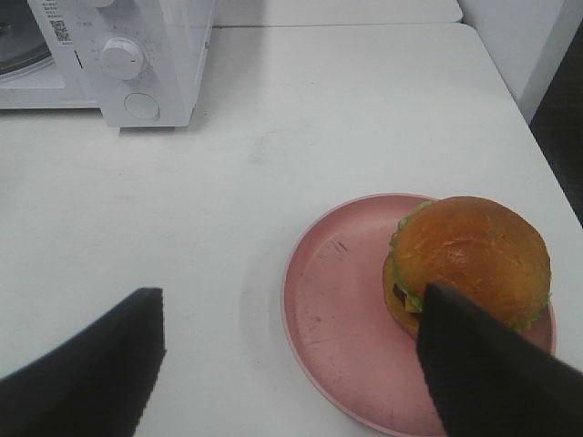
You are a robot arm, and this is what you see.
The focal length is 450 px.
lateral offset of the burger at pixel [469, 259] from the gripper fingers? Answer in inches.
right: 4.7
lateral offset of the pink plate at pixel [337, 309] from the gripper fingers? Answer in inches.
right: 1.7
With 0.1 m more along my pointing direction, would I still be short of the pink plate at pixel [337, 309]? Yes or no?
yes
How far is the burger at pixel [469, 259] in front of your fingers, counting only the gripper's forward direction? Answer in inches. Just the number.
6.4
